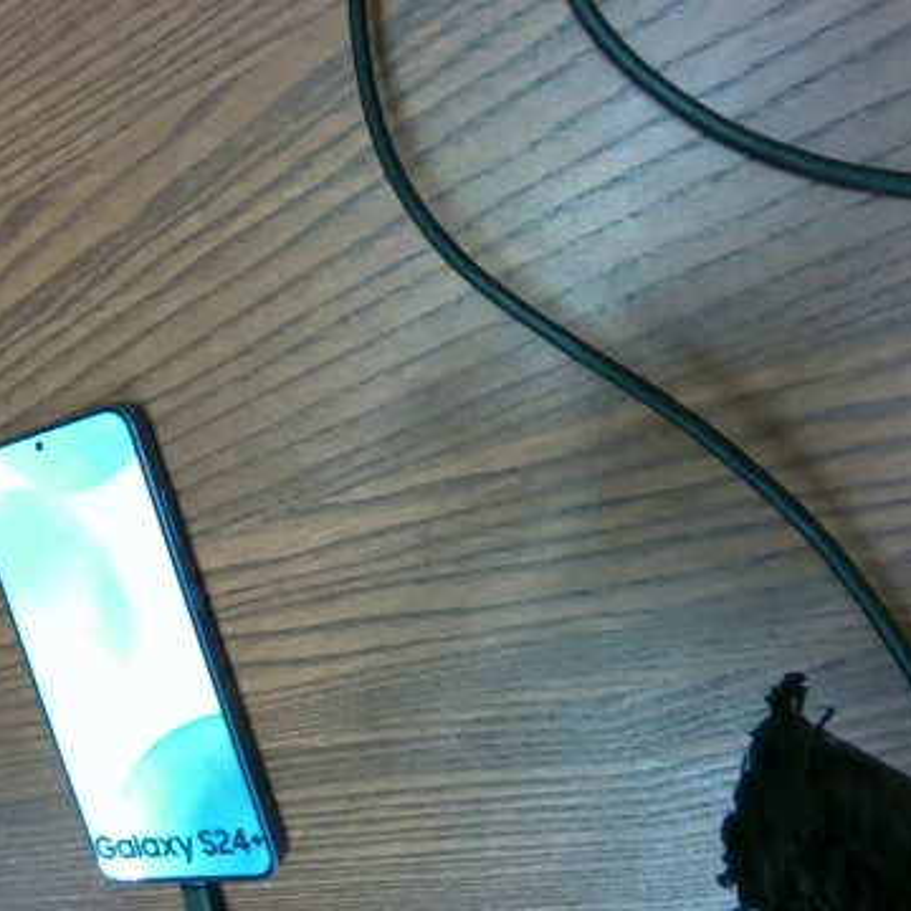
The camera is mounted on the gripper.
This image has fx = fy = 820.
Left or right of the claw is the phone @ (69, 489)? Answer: left
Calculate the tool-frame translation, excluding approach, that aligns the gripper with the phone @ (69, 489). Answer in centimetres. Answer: left by 9.1 centimetres, down by 4.8 centimetres
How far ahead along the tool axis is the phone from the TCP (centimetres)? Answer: 16.0 centimetres
